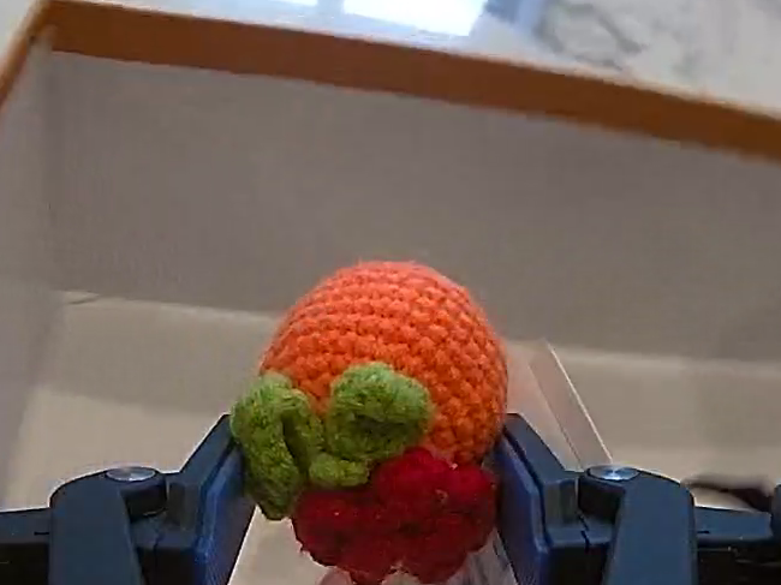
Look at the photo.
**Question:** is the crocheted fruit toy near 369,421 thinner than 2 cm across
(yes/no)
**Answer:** No.

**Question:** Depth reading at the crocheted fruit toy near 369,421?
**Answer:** Close to 12.2 cm.

